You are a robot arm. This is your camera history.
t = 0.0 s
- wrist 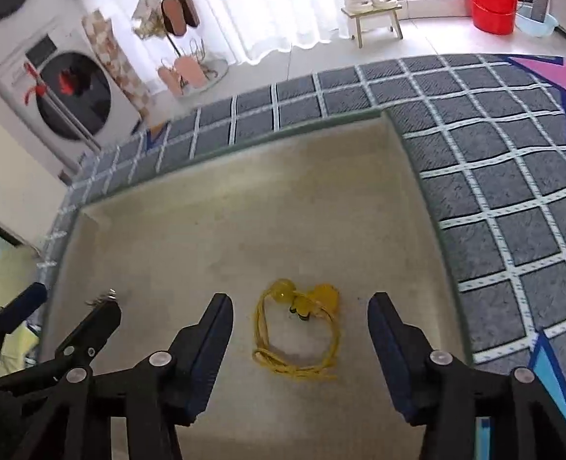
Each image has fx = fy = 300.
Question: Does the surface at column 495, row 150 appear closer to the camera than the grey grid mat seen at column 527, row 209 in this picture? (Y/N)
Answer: N

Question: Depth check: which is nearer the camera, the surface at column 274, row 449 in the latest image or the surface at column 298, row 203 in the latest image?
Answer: surface at column 274, row 449 in the latest image

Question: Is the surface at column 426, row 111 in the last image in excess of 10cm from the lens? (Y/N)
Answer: Y

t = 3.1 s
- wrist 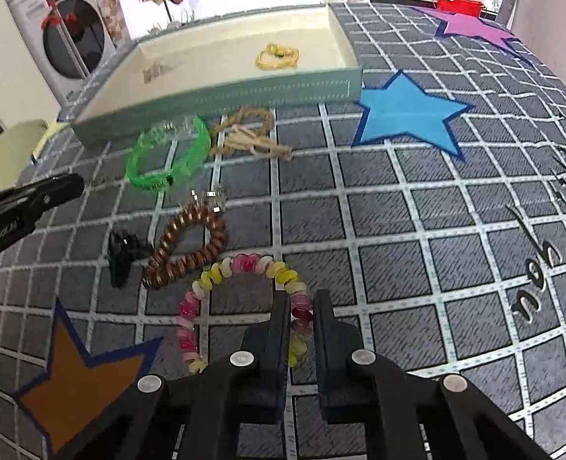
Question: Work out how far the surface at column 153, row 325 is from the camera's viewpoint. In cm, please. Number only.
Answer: 15.9

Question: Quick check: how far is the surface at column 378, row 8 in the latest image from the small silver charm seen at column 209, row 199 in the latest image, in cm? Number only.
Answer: 44.6

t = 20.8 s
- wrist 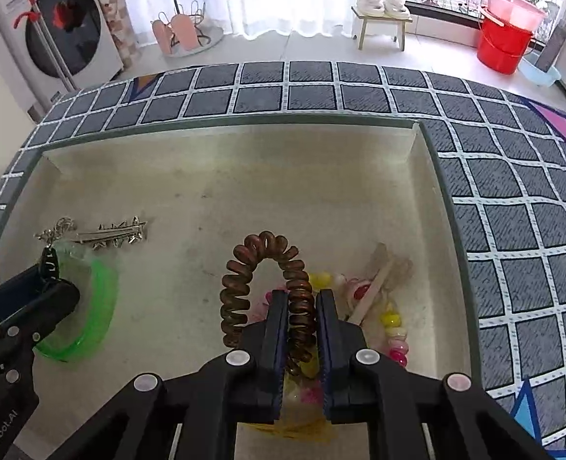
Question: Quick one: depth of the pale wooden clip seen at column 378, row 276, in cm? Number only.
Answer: 14.1

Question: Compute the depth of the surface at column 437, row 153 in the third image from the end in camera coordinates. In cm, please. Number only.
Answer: 18.2

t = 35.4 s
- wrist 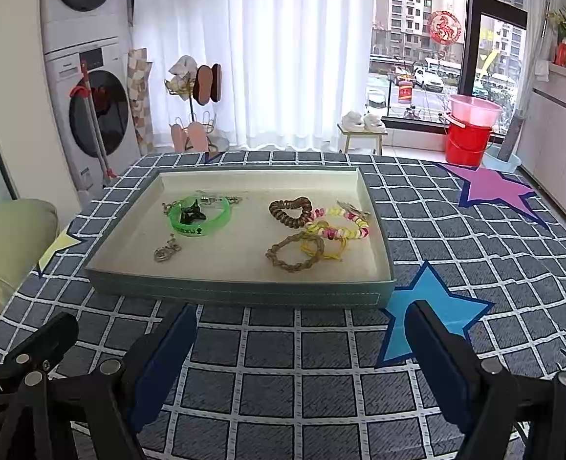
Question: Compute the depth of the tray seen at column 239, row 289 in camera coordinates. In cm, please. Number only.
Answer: 23.8

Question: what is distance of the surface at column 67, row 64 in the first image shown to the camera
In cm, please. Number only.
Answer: 105.2

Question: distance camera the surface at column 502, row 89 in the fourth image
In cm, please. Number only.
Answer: 155.7

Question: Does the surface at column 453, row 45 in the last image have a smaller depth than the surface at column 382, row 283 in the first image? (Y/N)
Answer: N

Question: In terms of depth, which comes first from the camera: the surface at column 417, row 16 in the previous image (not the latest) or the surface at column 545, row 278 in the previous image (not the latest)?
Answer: surface at column 545, row 278 in the previous image (not the latest)

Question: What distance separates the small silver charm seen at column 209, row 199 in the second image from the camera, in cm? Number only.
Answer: 19.7

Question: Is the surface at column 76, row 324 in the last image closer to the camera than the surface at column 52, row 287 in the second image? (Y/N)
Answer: Y

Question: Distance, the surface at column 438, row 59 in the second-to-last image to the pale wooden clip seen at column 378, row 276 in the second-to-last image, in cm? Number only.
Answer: 160.7

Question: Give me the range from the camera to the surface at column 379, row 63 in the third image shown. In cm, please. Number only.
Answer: 121.4

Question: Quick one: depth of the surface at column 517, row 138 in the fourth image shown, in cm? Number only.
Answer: 159.5

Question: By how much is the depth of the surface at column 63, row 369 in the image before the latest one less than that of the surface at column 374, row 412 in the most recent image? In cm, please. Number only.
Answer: 4.6

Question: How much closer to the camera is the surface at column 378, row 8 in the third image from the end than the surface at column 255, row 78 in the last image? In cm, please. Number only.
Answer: 131.9

